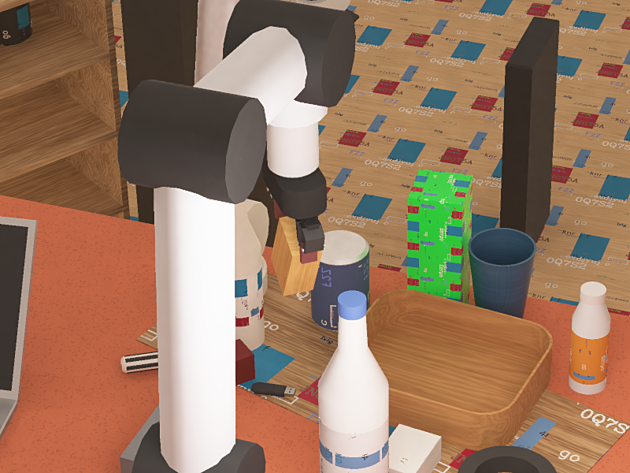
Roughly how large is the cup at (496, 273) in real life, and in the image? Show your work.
Real span ≈ 10.6 cm
Endpoints: (490, 309), (505, 228)
Span in pixels = sqrt((505 - 490)^2 + (309 - 228)^2) = 82 px
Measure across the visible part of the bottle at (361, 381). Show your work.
Real span ≈ 7.2 cm
Endpoints: (319, 381), (387, 381)
Span in pixels = 387 - 319 = 68 px
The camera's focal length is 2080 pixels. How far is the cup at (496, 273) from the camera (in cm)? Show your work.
Distance = focal length * real span / span in pixels = 2080 * 10.6 / 82 = 268.9 cm
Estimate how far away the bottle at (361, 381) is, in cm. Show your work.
Distance = focal length * real span / span in pixels = 2080 * 7.2 / 68 = 220.2 cm
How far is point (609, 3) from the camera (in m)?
5.213
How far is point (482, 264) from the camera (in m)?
2.563
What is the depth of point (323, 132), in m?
4.734
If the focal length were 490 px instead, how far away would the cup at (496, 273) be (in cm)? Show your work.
Distance = focal length * real span / span in pixels = 490 * 10.6 / 82 = 63.3 cm
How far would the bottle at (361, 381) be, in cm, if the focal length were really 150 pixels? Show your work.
Distance = focal length * real span / span in pixels = 150 * 7.2 / 68 = 15.9 cm
